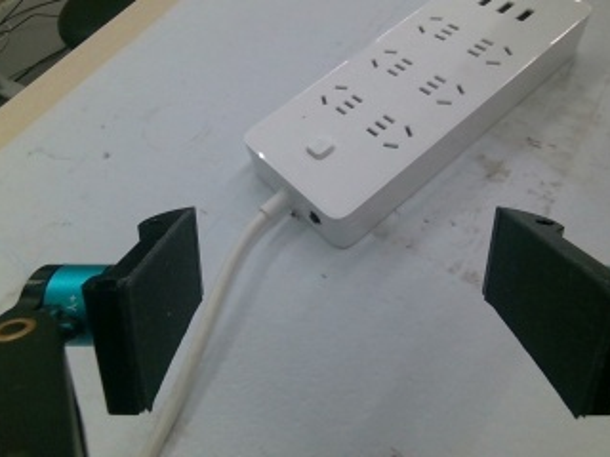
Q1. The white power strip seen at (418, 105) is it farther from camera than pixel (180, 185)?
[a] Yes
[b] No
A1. b

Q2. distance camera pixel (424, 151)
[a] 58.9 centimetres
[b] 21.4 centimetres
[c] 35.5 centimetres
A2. b

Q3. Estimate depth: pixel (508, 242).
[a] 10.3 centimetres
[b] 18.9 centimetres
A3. a

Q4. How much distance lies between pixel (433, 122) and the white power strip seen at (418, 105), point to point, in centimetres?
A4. 1.6 centimetres

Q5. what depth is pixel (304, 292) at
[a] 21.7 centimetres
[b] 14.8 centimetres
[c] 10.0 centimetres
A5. a

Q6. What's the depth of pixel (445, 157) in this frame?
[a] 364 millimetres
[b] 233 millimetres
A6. b

